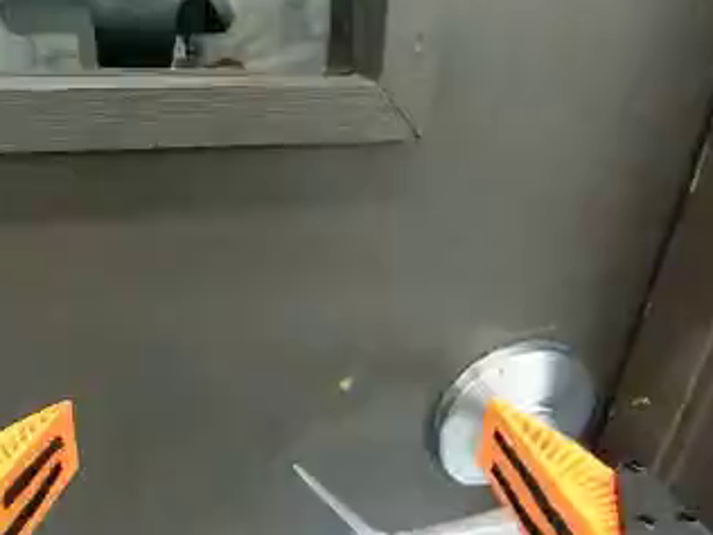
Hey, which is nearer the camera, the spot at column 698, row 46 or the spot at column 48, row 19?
The spot at column 48, row 19.
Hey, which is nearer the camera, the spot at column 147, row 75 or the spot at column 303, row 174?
The spot at column 147, row 75.
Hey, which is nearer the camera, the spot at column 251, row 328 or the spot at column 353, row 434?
The spot at column 251, row 328.
